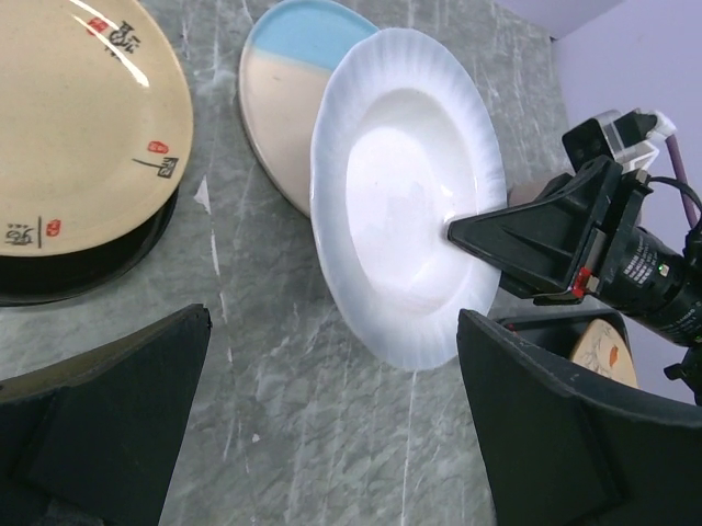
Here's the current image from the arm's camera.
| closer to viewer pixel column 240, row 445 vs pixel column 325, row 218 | pixel column 325, row 218 |
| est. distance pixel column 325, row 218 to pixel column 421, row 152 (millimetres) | 114 |
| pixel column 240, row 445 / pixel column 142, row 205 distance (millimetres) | 157 |
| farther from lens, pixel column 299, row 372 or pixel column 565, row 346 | pixel column 565, row 346 |
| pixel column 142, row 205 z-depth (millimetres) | 226 |
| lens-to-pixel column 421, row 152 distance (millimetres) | 270 |
